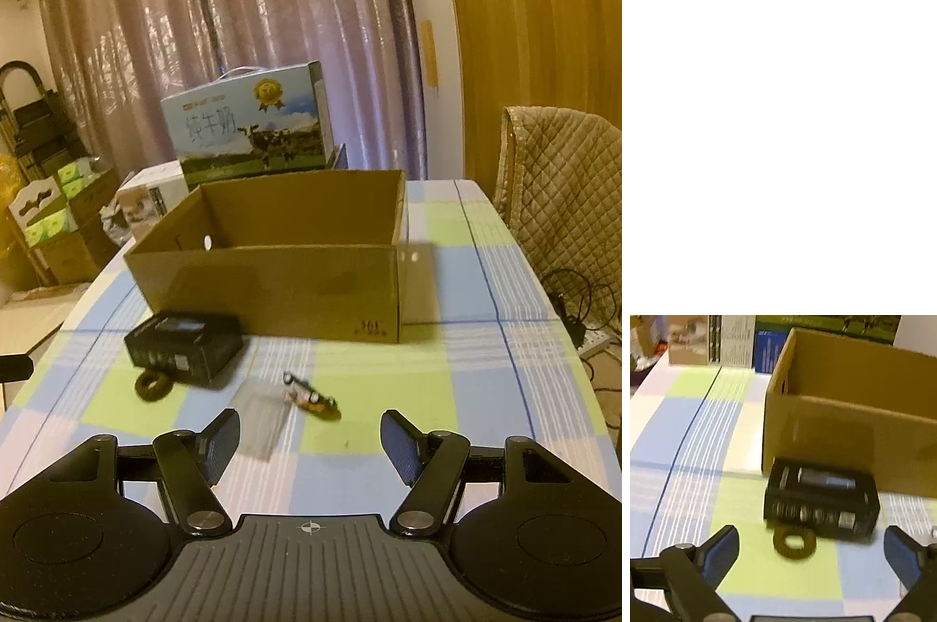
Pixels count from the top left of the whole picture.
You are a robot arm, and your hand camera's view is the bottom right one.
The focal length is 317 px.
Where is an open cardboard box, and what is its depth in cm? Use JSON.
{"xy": [877, 440], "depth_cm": 37.1}
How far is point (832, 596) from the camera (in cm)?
30.9
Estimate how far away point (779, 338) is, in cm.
57.7
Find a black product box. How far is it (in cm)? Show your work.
Pixel: (821, 502)
Endpoints: (766, 490), (879, 511)
Size in the image = √((879 − 766)² + (511 − 490)²) = 115 px
True size ≈ 12.5 cm
Depth = focal length × true size ÷ size in the image = 317 × 12.5 ÷ 115 = 34.5 cm
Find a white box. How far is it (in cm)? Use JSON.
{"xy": [711, 328], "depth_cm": 55.9}
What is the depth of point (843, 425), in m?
0.360
